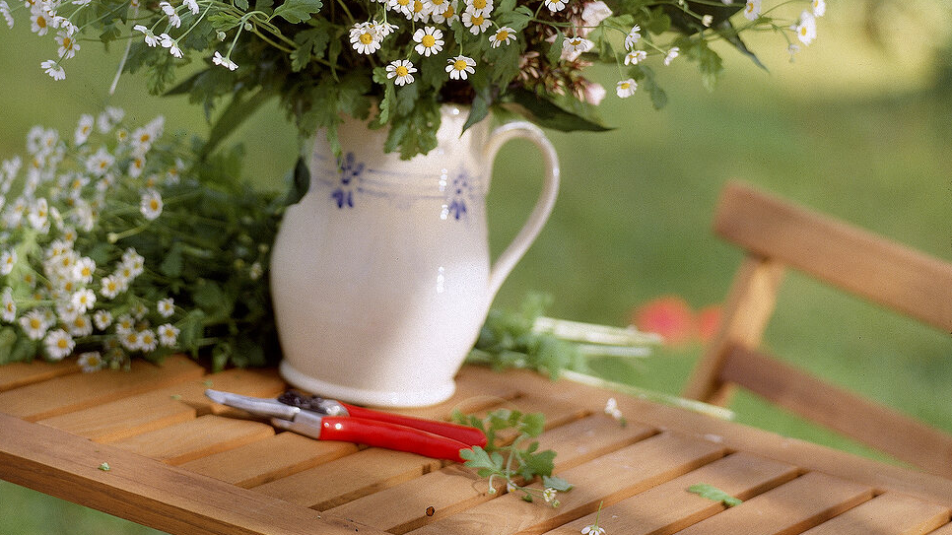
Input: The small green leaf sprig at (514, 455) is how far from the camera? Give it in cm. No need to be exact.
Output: About 120 cm
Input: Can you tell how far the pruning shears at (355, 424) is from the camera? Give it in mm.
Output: About 1207 mm
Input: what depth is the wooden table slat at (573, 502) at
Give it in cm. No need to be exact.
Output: About 115 cm
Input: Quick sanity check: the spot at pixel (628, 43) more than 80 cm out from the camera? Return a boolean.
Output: True
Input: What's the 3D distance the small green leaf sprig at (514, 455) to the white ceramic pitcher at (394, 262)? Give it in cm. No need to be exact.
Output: About 16 cm
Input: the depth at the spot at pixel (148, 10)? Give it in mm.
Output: About 1192 mm
